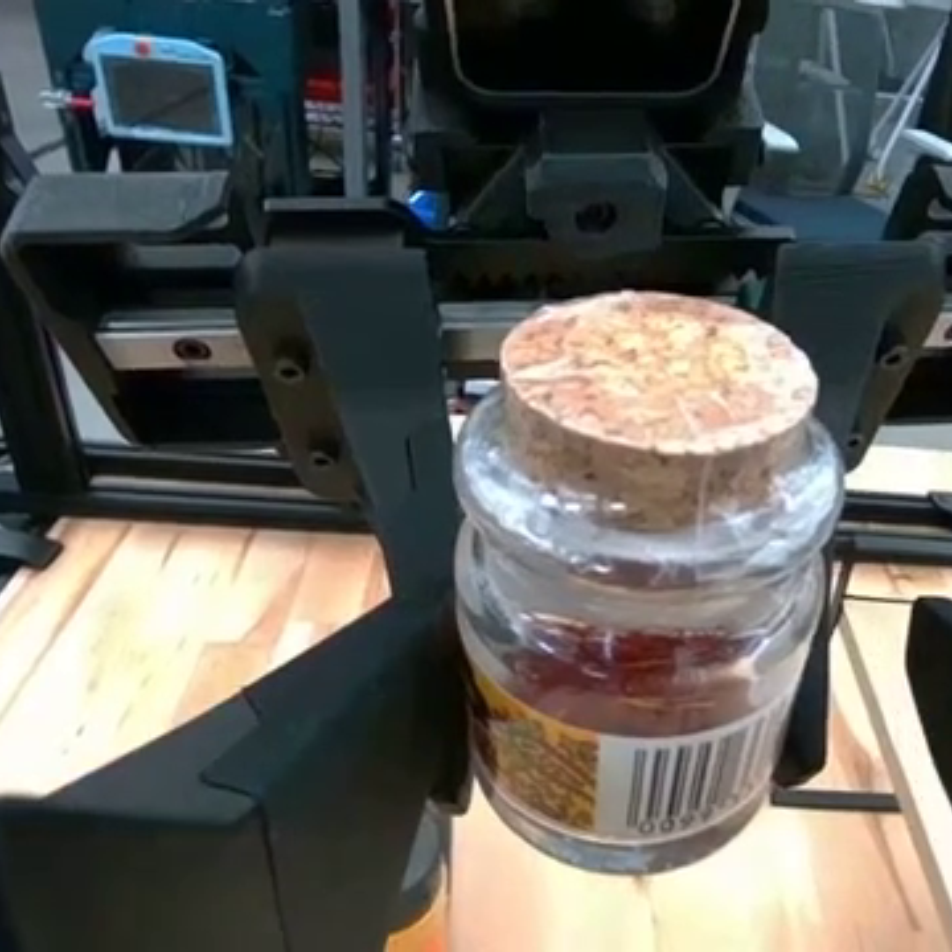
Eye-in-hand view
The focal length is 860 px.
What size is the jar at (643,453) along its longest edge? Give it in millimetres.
roughly 66 millimetres
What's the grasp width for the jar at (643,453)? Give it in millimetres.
roughly 39 millimetres
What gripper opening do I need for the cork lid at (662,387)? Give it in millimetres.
roughly 28 millimetres
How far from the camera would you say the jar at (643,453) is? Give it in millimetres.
roughly 73 millimetres
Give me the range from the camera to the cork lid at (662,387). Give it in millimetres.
roughly 81 millimetres
